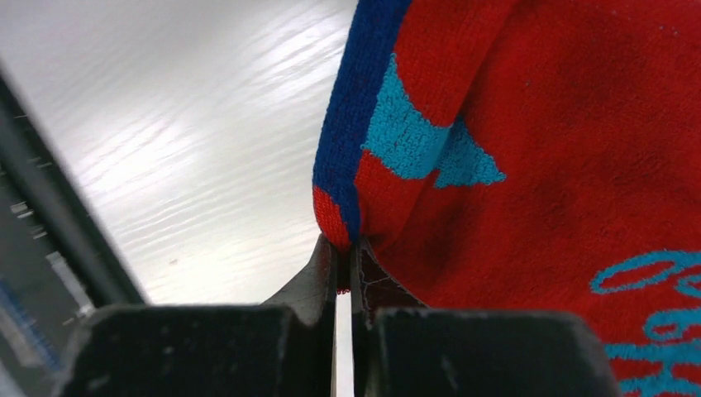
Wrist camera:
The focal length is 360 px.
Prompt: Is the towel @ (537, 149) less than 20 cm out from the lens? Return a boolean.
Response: True

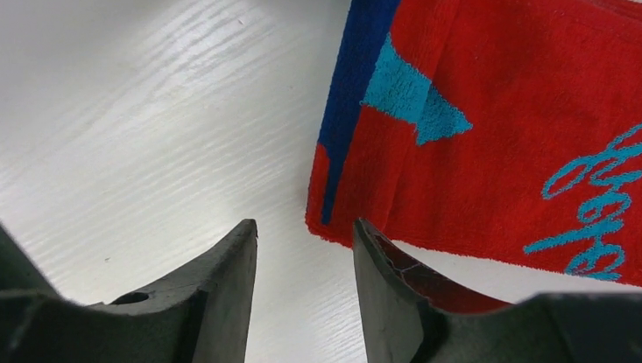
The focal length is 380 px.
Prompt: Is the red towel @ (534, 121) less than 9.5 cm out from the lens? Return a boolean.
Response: False

